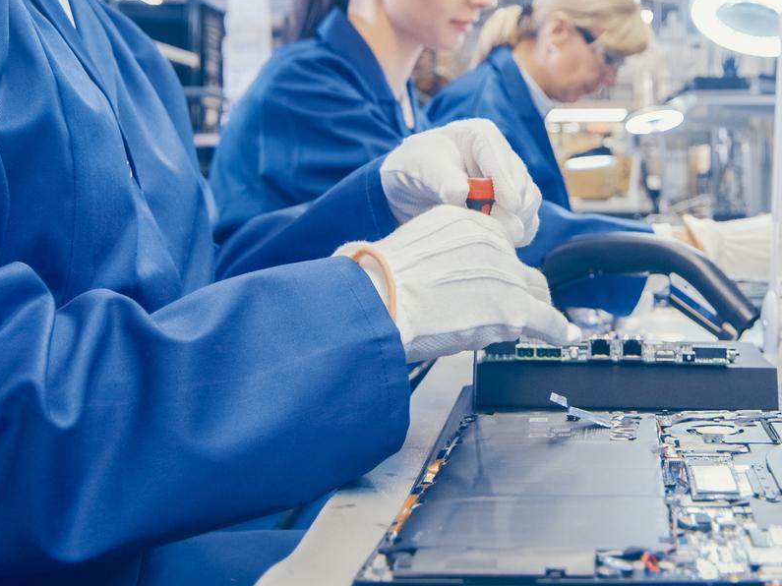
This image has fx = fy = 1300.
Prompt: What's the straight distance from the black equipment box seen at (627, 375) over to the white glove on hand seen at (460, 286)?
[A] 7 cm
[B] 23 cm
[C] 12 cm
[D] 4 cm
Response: [C] 12 cm

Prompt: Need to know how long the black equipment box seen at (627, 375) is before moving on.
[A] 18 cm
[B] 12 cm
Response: [A] 18 cm

